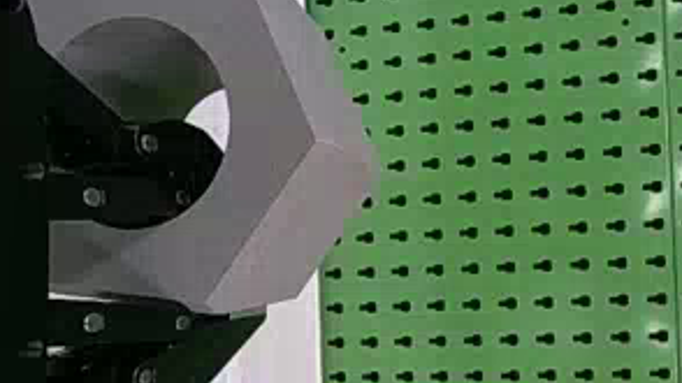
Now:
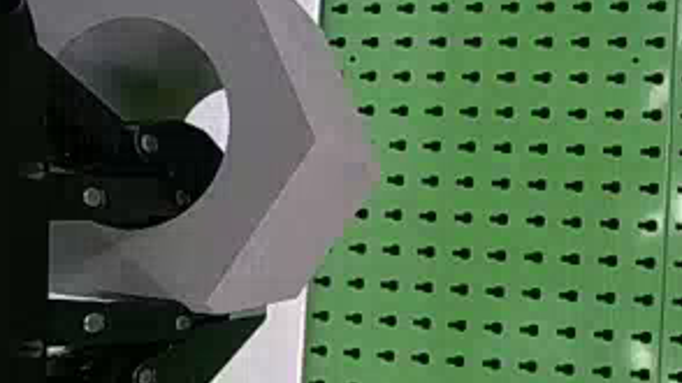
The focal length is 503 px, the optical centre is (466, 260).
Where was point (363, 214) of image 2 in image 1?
[367, 203]
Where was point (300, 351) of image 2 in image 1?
[317, 346]
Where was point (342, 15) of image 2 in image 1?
[328, 6]
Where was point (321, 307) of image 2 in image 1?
[334, 299]
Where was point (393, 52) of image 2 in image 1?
[382, 38]
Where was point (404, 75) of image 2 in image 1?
[395, 60]
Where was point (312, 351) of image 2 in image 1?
[329, 344]
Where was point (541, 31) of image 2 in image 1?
[528, 2]
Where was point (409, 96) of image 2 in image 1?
[402, 81]
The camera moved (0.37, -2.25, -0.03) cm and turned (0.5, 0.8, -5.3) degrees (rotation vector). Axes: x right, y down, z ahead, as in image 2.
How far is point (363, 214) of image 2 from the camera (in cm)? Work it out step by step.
Match in image 1: (367, 203)
Lens distortion: small
With the camera's turn undone = (367, 203) rotated by (-0.5, -0.8, 5.3) degrees = (365, 198)
Parallax in y = 198 - 214 = -16 px
Pixels from centre = 198 - 260 = -62 px
Depth = (focal length * move down - pixels from centre * move ahead) / parallax = (503 * (-2.25) - (-62) * (-0.03)) / (-16) = (-1131.75 - 1.86) / (-16) = -1133.61 / (-16) = 70.9 cm
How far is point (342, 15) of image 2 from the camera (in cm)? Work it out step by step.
Match in image 1: (328, 6)
Lens distortion: small
With the camera's turn undone = (328, 6) rotated by (-0.5, -0.8, 5.3) degrees = (345, -1)
Parallax in y = -1 - 15 = -16 px
Pixels from centre = -1 - 260 = -261 px
Depth = (focal length * move down - pixels from centre * move ahead) / parallax = (503 * (-2.25) - (-261) * (-0.03)) / (-16) = (-1131.75 - 7.83) / (-16) = -1139.58 / (-16) = 71.2 cm
